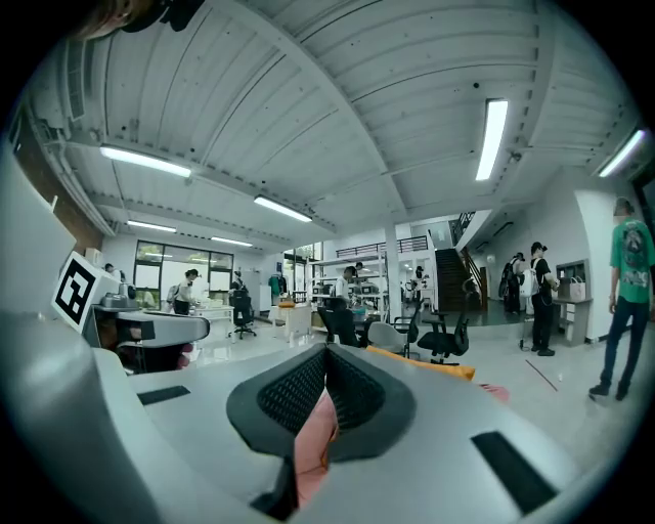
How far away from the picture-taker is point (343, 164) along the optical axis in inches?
75.81

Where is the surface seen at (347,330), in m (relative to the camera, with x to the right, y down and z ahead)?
(0.229, 0.766, 1.812)

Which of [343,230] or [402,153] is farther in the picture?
[343,230]

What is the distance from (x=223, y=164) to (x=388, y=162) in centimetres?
231.4

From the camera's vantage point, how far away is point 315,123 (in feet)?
4.206

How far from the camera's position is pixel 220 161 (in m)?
1.619

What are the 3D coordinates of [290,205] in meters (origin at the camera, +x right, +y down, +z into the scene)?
(-0.778, -1.259, 2.950)

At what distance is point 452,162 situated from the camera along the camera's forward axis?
162.3 cm

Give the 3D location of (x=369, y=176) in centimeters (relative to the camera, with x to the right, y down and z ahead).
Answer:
(64.4, -142.3, 217.3)

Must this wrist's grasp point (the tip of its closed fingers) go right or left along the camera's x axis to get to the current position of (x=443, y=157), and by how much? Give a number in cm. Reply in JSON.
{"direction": "right", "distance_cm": 157.6}

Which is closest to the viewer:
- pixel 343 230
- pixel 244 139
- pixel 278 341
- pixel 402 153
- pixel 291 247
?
pixel 244 139

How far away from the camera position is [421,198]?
265.6 cm

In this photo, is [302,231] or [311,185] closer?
[311,185]

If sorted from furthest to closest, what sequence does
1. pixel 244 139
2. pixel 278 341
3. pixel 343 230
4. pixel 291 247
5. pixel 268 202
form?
pixel 291 247 → pixel 343 230 → pixel 278 341 → pixel 268 202 → pixel 244 139

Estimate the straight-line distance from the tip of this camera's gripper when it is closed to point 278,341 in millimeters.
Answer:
3635

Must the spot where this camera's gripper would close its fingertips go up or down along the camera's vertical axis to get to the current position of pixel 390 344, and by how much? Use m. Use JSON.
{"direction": "down", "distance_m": 0.846}

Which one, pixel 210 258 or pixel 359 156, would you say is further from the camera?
pixel 210 258

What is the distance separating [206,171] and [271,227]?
2.461 metres

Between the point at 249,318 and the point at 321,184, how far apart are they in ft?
10.513

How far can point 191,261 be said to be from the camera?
4.284 meters

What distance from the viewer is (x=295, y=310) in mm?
3358

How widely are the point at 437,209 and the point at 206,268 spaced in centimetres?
700.1

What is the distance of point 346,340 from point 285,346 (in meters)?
1.702

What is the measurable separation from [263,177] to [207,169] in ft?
2.780

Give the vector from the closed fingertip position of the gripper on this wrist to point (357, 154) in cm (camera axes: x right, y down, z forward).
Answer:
(38.3, -152.7, 162.3)

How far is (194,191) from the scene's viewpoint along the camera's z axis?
212.7cm

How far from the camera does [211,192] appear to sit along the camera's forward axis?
7.397ft
